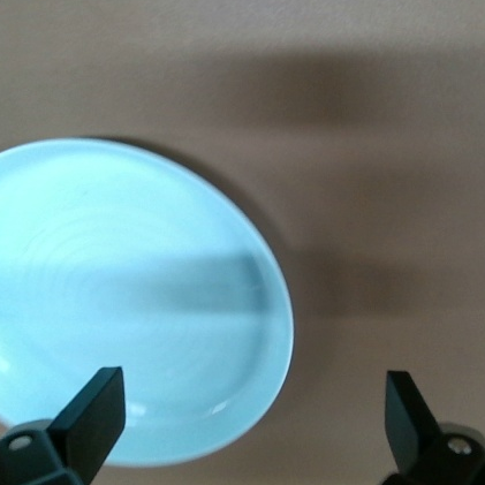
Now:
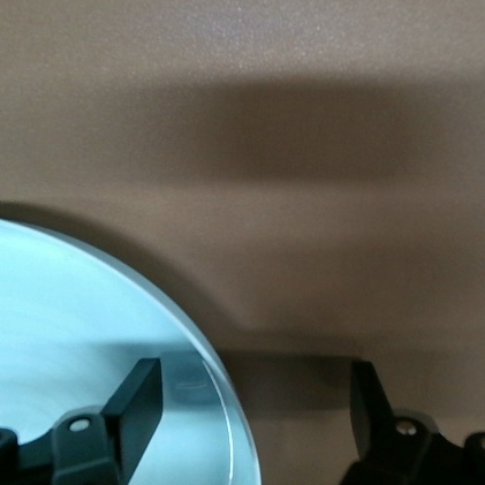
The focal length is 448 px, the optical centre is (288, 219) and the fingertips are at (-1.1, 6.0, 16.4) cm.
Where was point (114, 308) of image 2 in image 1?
[196, 216]
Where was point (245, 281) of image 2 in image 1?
[291, 198]
